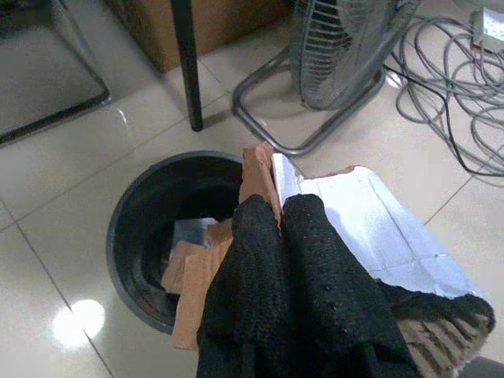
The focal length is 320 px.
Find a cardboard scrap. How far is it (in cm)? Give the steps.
Pixel: (172, 279)
Edges: (165, 288), (194, 244)
Size in the image = √((194 - 165)² + (288 - 244)²) = 53 px
Real size ≈ 9.5 cm
Distance = focal length × real size / size in the image = 320 × 9.5 / 53 = 57.4 cm
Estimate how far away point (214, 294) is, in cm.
6.5
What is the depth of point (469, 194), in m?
0.82
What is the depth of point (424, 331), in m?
0.09
